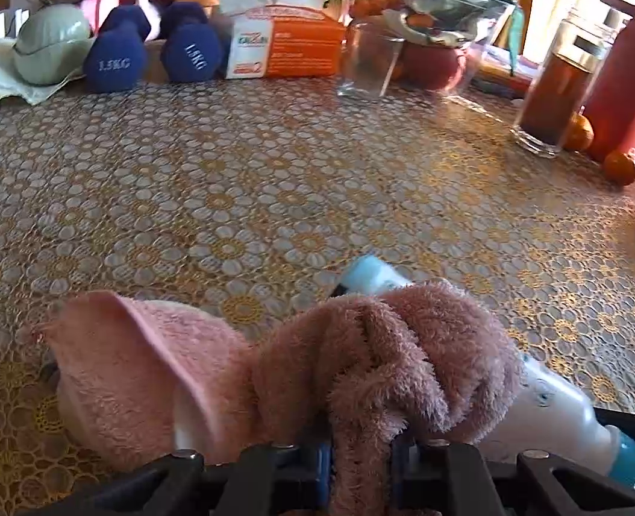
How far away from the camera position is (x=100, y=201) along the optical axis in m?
0.272

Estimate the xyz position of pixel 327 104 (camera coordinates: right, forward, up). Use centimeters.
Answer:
(0.8, 43.8, 15.5)

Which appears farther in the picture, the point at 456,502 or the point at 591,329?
the point at 591,329

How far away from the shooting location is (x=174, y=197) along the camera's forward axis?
28.6cm

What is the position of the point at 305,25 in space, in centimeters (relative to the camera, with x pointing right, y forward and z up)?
(-1.7, 43.6, 24.9)

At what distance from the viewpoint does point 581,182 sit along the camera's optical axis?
44.8 centimetres

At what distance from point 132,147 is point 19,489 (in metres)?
0.260

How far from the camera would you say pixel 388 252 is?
28.0cm

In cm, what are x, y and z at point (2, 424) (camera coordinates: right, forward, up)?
(-14.3, 15.4, -6.7)

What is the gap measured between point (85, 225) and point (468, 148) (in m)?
0.355

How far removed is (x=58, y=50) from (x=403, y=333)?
0.433m

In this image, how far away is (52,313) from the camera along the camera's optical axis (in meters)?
0.203

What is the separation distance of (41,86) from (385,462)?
18.53 inches

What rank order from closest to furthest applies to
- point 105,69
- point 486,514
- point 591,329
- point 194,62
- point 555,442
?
point 486,514
point 555,442
point 591,329
point 105,69
point 194,62

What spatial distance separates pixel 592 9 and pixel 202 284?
194.1 cm

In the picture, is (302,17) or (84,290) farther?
(302,17)

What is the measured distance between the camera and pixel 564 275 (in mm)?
303

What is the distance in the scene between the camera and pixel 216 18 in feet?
1.426

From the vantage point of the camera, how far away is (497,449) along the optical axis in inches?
5.70

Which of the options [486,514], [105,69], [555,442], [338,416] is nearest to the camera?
[486,514]

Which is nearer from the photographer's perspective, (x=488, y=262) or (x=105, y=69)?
(x=488, y=262)

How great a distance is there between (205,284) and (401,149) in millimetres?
235

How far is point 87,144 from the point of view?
0.321m
